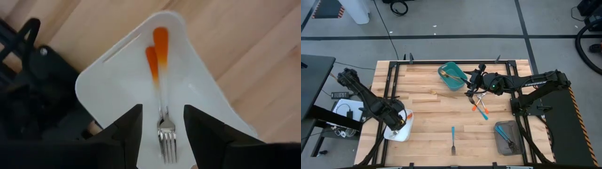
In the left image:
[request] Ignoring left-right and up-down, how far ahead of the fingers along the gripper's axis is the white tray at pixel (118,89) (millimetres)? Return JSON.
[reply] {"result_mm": 131}
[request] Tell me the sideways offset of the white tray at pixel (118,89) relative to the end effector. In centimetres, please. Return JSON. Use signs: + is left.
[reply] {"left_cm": 6.4}
